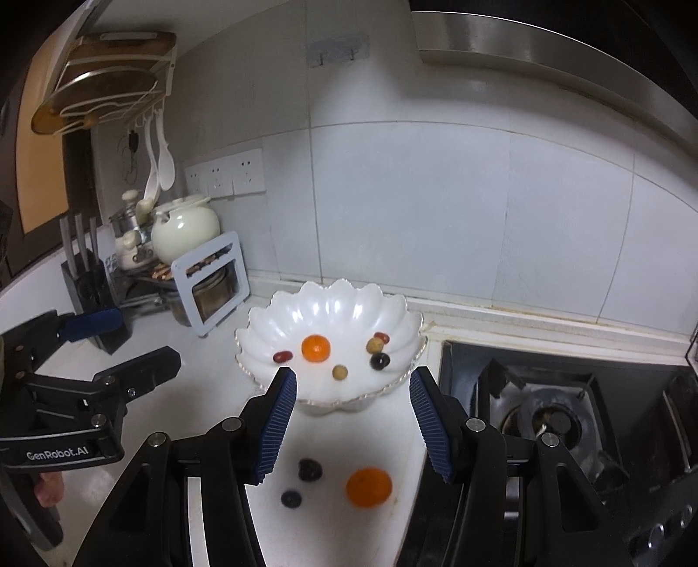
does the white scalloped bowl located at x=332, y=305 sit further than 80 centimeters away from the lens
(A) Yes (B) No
B

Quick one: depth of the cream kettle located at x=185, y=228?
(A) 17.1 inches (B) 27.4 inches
A

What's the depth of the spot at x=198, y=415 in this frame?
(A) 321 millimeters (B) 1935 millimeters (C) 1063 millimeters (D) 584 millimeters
A

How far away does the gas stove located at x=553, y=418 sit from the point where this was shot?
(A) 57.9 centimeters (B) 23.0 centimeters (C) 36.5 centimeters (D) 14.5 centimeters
B

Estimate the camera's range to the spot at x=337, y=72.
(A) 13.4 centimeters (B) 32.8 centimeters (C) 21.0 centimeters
B

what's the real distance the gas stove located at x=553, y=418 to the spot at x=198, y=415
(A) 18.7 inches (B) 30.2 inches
A

